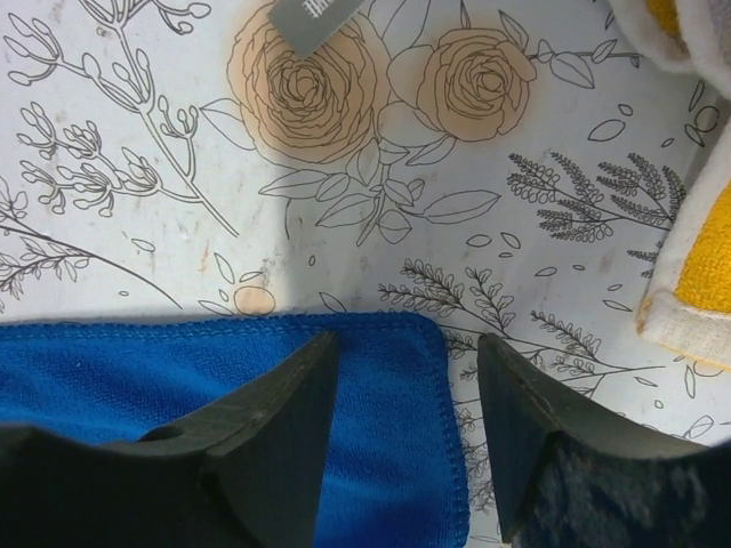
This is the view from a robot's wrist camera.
Query: Camera-to-point at <402, 251> range, in inches?
Result: 5.5 inches
Query: What's the distance to the point at <593, 194> from the camera position, in inches?
Result: 4.9 inches
Query: If you stretched a string from the point at <524, 113> straight to the point at <593, 194>, how long would it be, in inches?
Result: 1.1 inches
Query: Camera-to-point at <524, 113> range, in inches?
Result: 4.6 inches
Query: please estimate depth for the point at <249, 448>
Give it in inches.
Result: 2.8 inches
Query: What's the camera depth reading for the point at <0, 147>, in inches?
Result: 5.6 inches
Query: Please tell me the depth of the point at <211, 234> as seen from the camera. Give it in inches.
Result: 5.7 inches
